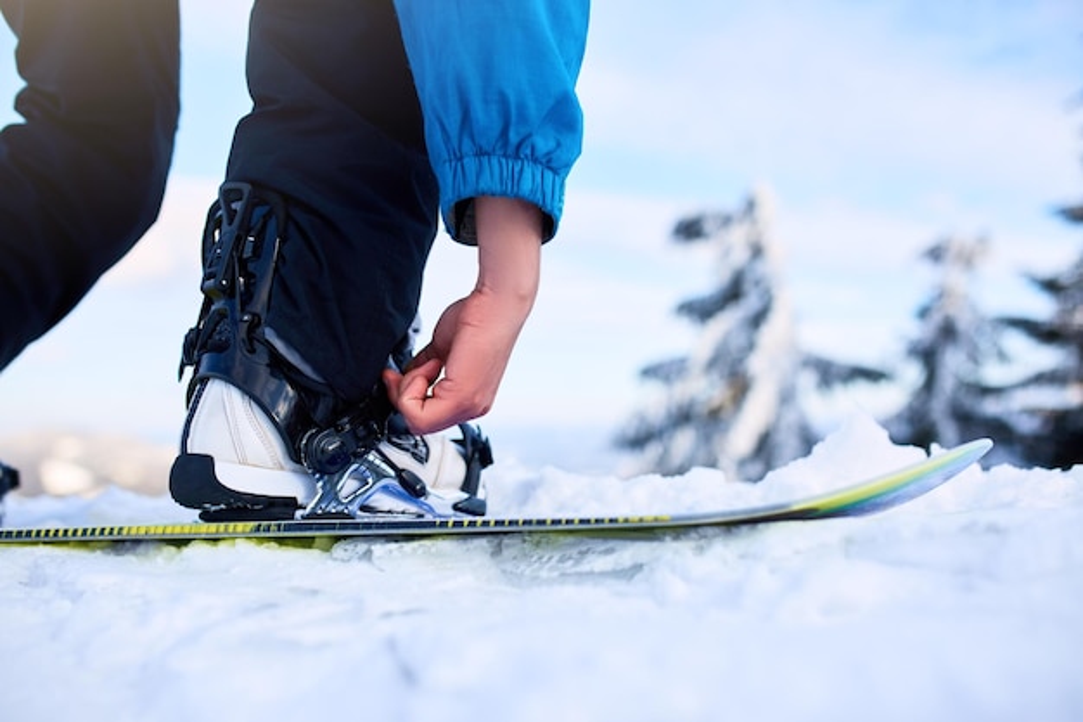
How far does the snowboard boot @ (291, 409) lie from the point of view of this shot (inches)? No need to be exact. Spell it out.
Forty-four inches.
How far are the snowboard boot @ (291, 409) and the point at (47, 260) from each other (inches)? No need to be exact. Spell it out.
Seventeen inches.
What's the camera-distance offset of the point at (23, 19) beyond the point at (407, 194) (inches)? No need to be exact. Spell it out.
Nine inches.
Okay, how far behind the point at (293, 321) does the point at (47, 260) sit (inches)? No need to be exact. Spell it out.
Ten inches.
What is the distance between the point at (293, 321) and the point at (407, 194), measured point to point (inches)? No need to be exact. Spell it out.
Seven inches.
